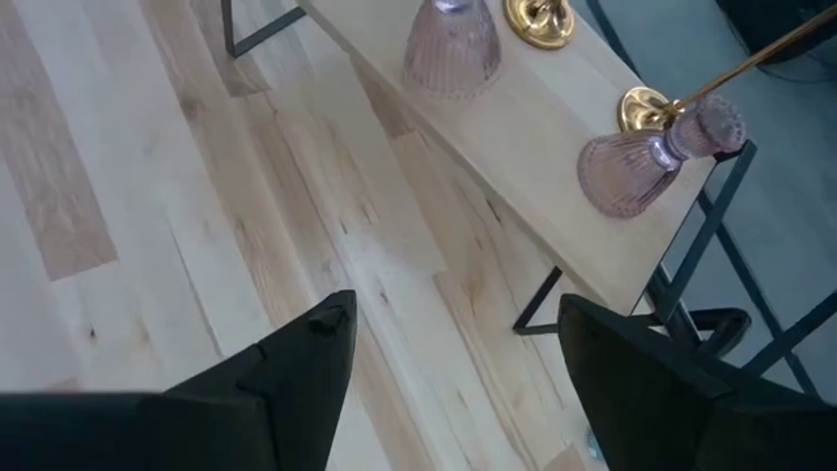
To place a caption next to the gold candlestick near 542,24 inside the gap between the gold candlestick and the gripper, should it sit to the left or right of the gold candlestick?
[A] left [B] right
[A] left
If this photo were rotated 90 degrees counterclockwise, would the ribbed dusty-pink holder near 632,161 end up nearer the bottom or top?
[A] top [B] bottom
[A] top
